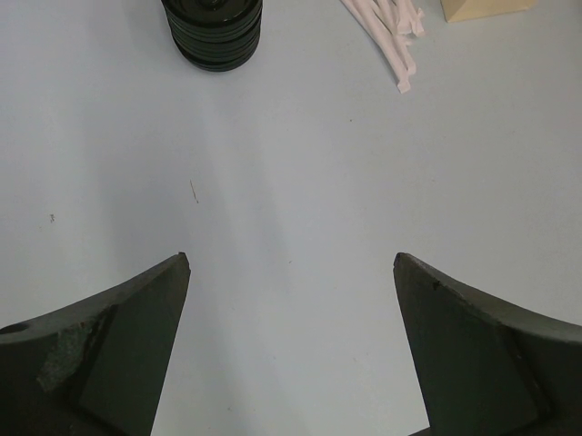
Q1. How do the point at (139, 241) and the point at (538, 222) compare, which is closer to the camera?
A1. point at (139, 241)

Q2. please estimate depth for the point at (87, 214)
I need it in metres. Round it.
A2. 0.35

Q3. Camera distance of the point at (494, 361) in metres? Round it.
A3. 0.08

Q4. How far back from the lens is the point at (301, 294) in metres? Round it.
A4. 0.37

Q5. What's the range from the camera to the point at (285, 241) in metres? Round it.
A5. 0.38

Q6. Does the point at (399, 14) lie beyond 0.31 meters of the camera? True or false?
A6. true

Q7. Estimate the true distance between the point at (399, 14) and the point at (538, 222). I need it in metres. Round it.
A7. 0.29

